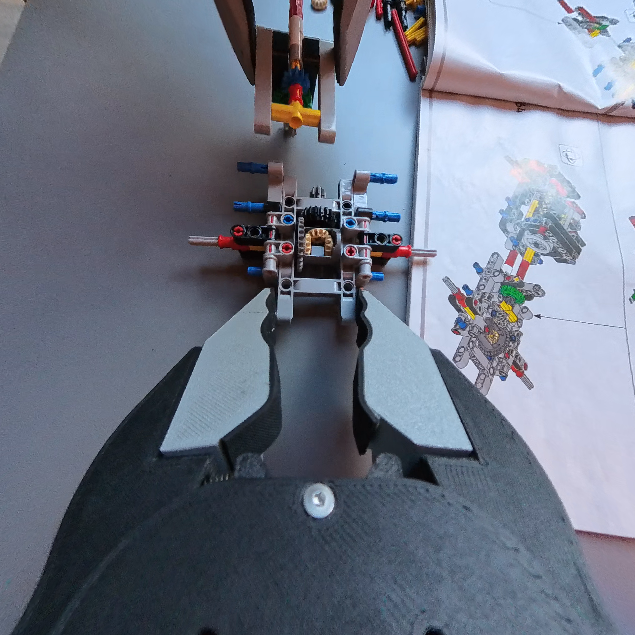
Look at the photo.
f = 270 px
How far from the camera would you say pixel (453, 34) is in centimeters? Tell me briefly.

From the lens, pixel (453, 34) is about 17.5 centimeters away.

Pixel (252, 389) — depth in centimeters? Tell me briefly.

The distance from the camera to pixel (252, 389) is 7.7 centimeters.

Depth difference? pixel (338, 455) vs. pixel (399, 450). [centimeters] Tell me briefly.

Along the optical axis, pixel (338, 455) is offset behind pixel (399, 450) by 6.9 centimeters.

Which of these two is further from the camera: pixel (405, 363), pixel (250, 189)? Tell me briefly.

Between pixel (250, 189) and pixel (405, 363), the one that lies farther from the camera is pixel (250, 189).

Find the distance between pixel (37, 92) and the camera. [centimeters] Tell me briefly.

From the viewpoint of this photo, pixel (37, 92) is 17.8 centimeters away.

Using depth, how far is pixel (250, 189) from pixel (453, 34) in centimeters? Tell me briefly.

In the real scene, pixel (250, 189) and pixel (453, 34) are separated by 16.8 centimeters, point to point.

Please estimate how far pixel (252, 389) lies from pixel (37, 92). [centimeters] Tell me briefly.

A string stretched from pixel (252, 389) to pixel (37, 92) would measure 26.0 centimeters.

